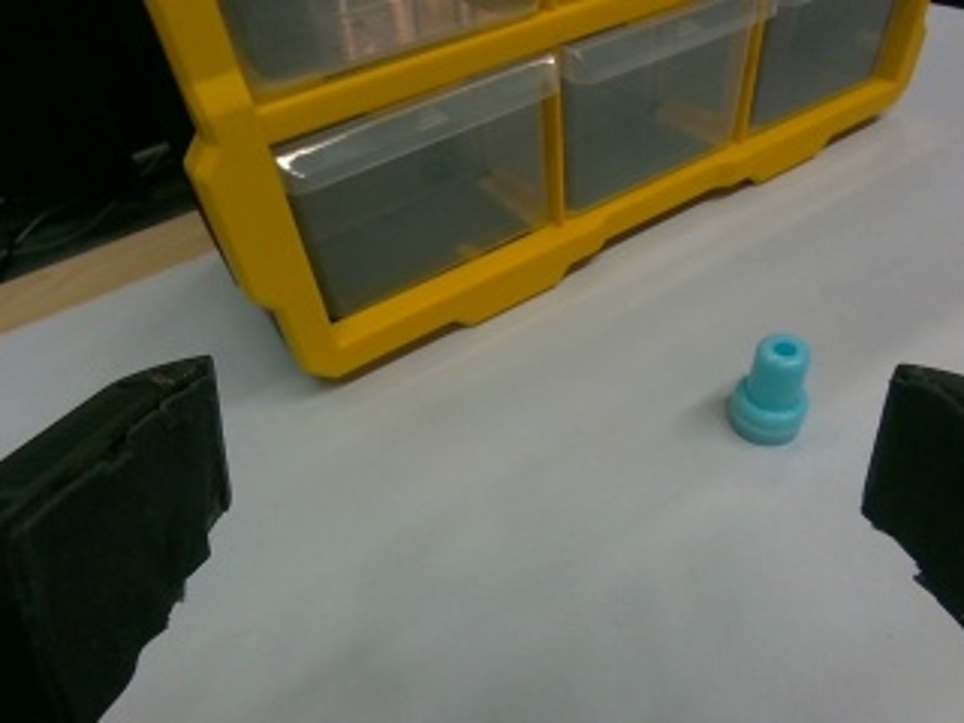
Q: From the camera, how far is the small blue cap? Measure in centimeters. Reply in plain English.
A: 23.0 centimetres or so.
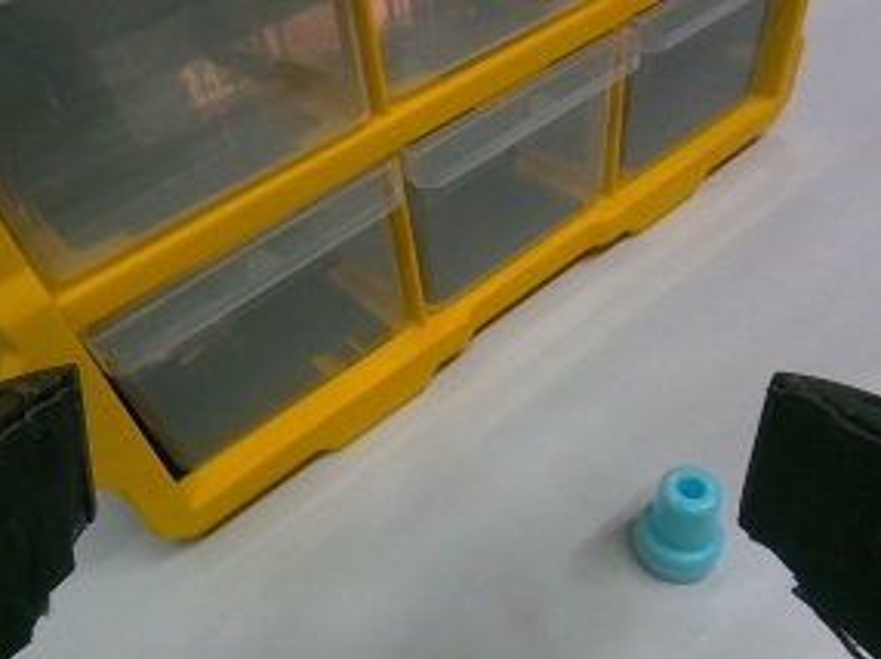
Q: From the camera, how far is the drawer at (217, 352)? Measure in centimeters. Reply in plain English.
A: 23.2 centimetres or so.
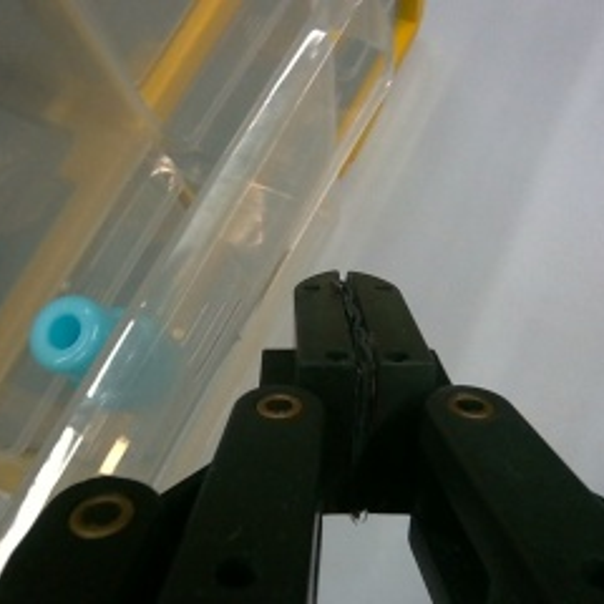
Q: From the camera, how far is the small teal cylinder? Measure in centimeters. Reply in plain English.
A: 12.4 centimetres or so.
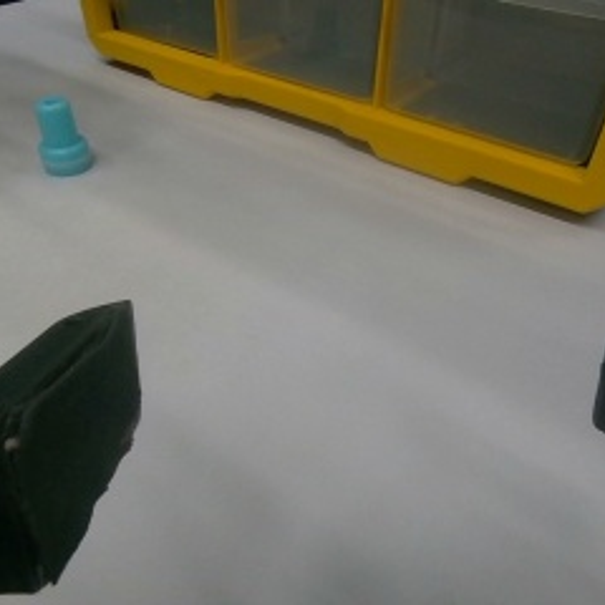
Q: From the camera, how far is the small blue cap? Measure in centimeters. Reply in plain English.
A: 29.3 centimetres or so.
